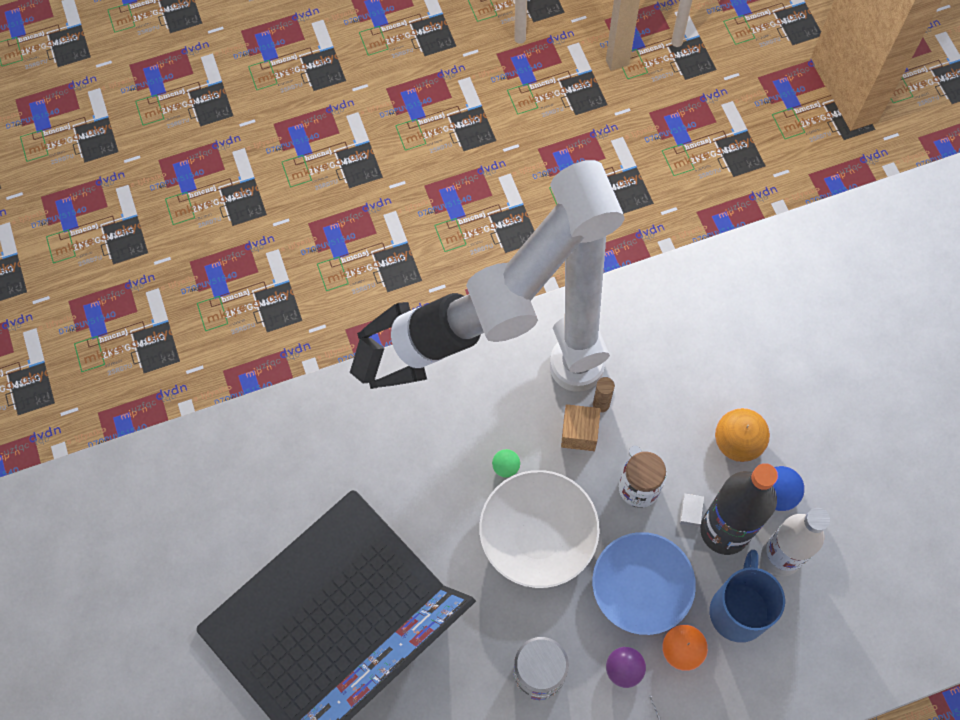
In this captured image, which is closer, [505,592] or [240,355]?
[505,592]

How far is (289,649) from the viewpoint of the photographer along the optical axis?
5.883ft

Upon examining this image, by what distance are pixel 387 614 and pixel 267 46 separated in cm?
170.5

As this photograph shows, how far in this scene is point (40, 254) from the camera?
2.831 m

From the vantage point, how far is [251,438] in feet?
6.308

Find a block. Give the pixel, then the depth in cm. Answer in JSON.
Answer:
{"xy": [366, 360], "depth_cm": 163.0}

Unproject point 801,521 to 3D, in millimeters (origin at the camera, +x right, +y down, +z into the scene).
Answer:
(430, 216, 1663)

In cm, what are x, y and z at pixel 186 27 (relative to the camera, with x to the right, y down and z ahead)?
(-72.0, -81.5, 304.9)

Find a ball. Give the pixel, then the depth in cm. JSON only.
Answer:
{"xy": [506, 463], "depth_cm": 185.9}

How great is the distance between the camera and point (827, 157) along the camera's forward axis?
9.486ft

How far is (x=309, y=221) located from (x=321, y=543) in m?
1.173

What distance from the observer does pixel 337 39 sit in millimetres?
3029

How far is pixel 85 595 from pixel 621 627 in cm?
78.8

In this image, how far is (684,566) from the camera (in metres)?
1.811

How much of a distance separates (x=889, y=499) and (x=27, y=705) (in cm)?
130.1

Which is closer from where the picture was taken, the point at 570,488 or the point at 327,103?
the point at 570,488

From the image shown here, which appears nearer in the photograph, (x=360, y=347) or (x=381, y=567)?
(x=360, y=347)

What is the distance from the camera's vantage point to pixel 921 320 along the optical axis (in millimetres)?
1977

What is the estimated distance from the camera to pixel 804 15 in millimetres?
3035
